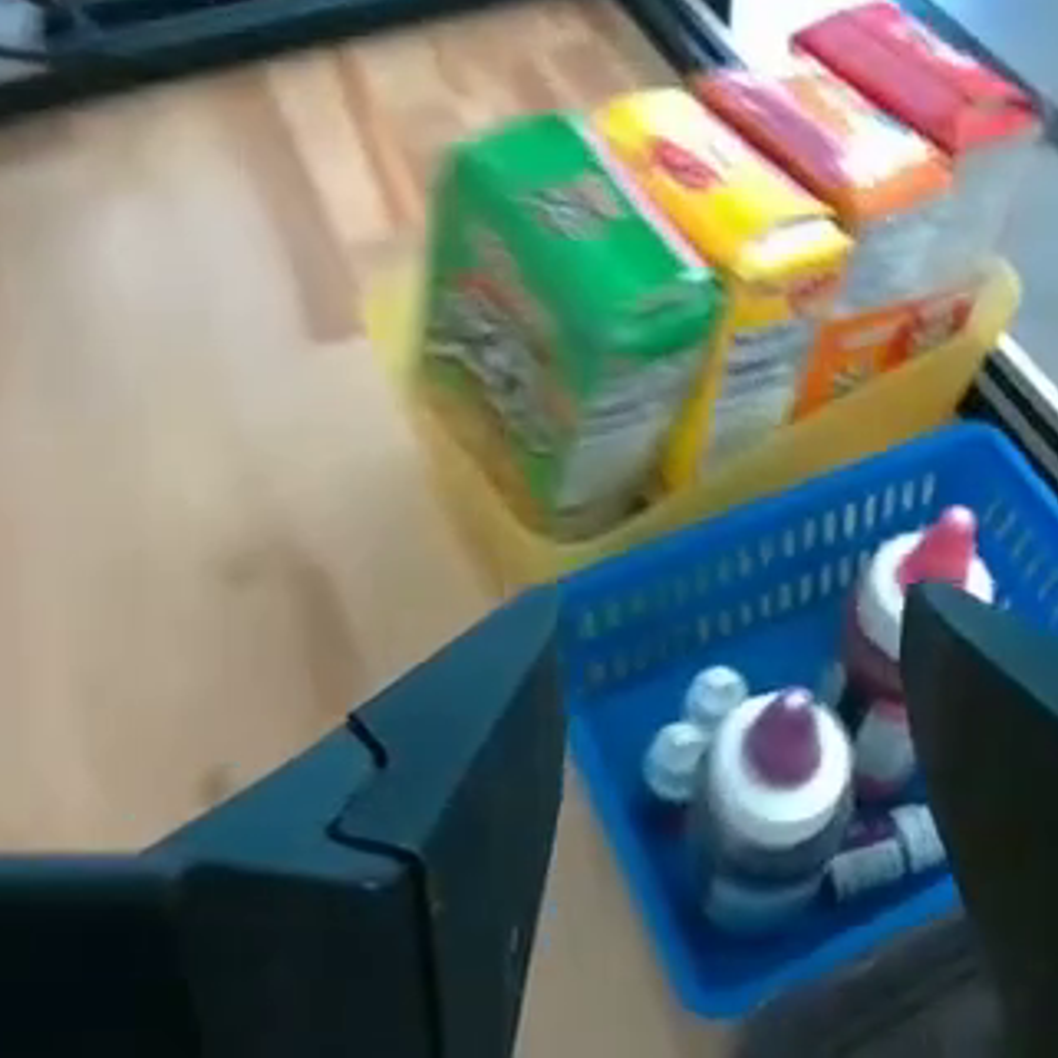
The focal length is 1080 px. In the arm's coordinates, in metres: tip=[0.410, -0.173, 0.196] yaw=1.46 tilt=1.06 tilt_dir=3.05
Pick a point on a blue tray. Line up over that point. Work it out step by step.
Blue tray: at (733, 594)
Spot straight below the gripper: (726, 1004)
Error right in the image ≈ 0.007 m
Error up in the image ≈ 0.118 m
Image right, in the arm's axes = (cos(yaw), sin(yaw)) = (cos(1.46), sin(1.46)) = (0.111, 0.994)
Image up, in the arm's axes = (-sin(yaw), cos(yaw)) = (-0.994, 0.111)
Move = error right × image right + error up × image up = 0.007 × (0.111, 0.994) + 0.118 × (-0.994, 0.111) = (-0.117, 0.020) m
Goal = tip + move = (0.410, -0.173) + (-0.117, 0.020) = (0.293, -0.153) m
Length of the move = √((-0.117)² + 0.020²) = 0.119 m
Lined up before moving (within 0.02 m)? 0.119 ≥ 0.02, so no
